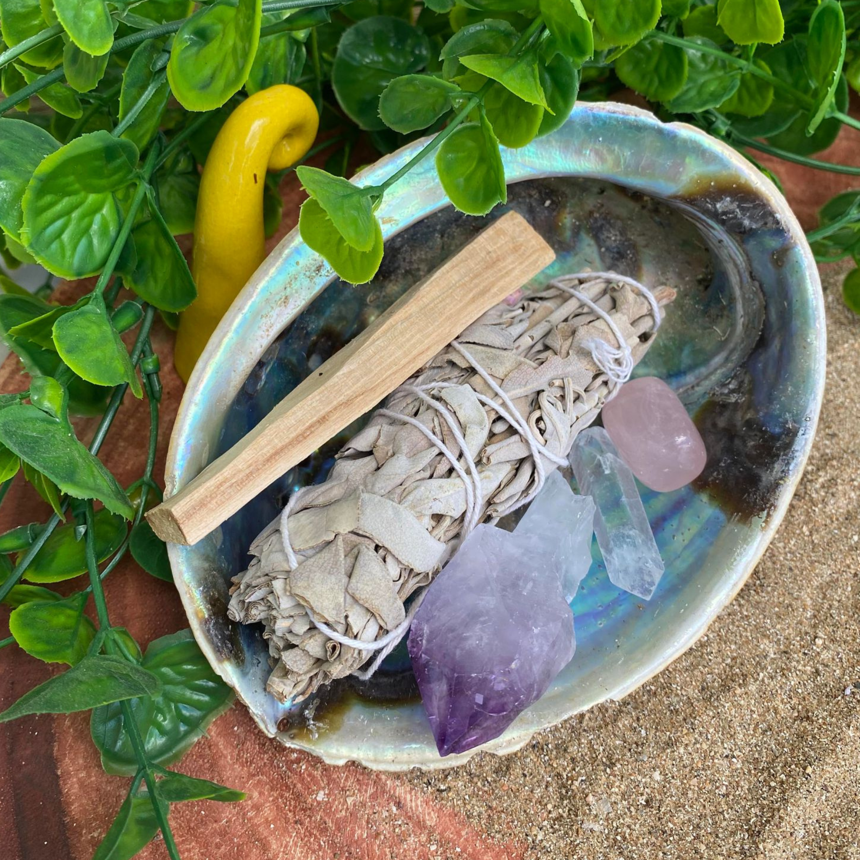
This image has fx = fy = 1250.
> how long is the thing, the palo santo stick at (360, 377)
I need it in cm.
9
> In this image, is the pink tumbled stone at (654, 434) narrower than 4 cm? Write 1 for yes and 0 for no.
1
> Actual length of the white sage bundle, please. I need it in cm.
10
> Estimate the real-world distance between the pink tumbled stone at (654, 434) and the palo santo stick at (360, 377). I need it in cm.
6
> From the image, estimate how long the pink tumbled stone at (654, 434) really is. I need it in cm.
2
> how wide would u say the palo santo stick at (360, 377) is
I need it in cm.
1
